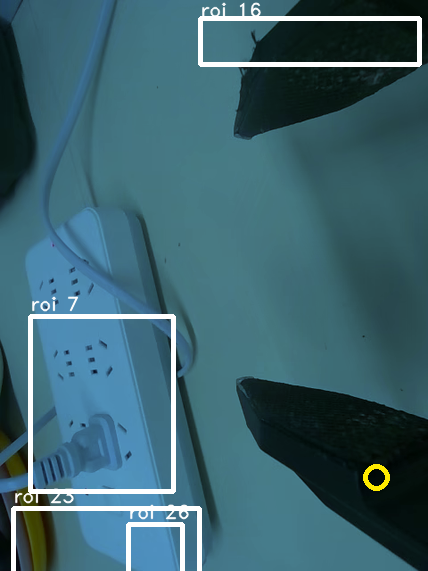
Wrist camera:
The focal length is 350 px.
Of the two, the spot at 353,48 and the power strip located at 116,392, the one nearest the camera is the spot at 353,48.
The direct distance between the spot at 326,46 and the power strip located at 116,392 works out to 17.6 centimeters.
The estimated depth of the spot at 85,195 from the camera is 24.1 centimeters.
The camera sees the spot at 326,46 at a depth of 6.5 centimeters.
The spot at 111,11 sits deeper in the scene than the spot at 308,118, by 11.1 centimeters.
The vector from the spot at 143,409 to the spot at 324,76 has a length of 16.2 centimeters.
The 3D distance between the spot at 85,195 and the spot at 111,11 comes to 11.0 centimeters.
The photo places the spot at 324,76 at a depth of 7.3 centimeters.
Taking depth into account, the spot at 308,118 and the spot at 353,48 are 2.6 centimeters apart.
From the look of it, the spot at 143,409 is 17.8 centimeters from the camera.
